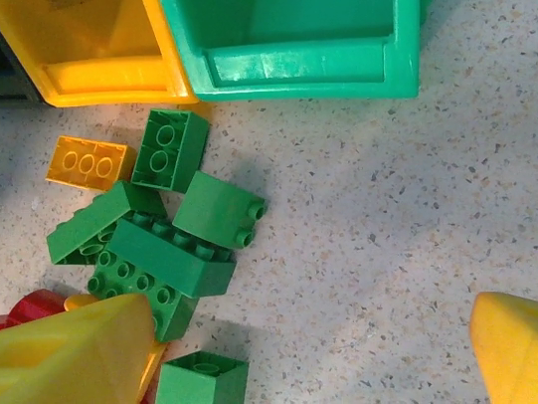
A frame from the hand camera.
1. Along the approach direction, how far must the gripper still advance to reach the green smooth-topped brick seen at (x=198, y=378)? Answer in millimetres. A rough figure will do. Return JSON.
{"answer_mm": 49}
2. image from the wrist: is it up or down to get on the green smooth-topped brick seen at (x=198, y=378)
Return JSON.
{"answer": "down"}
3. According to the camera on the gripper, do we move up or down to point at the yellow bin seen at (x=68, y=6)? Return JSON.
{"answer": "up"}
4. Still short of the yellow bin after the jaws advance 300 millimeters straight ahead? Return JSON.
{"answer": false}
